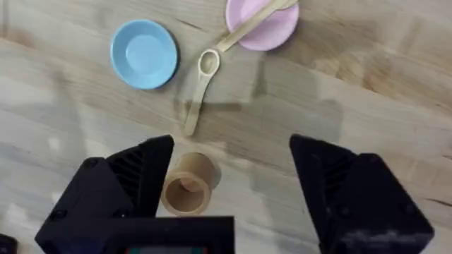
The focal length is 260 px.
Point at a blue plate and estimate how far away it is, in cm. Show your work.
Location: (143, 51)
Endpoints: (144, 20), (144, 88)
Size in pixels = 88 − 20 = 68 px
True size ≈ 7.7 cm
Depth = focal length × true size / size in pixels = 260 × 7.7 / 68 = 29.4 cm
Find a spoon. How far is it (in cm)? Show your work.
Location: (209, 59)
Endpoints: (191, 135), (212, 49)
Size in pixels = √((212 − 191)² + (135 − 49)²) = 89 px
True size ≈ 10.9 cm
Depth = focal length × true size / size in pixels = 260 × 10.9 / 89 = 31.8 cm
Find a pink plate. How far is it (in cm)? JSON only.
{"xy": [270, 34], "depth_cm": 29.1}
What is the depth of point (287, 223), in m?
0.361
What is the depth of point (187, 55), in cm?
30.8
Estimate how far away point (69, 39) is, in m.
0.310
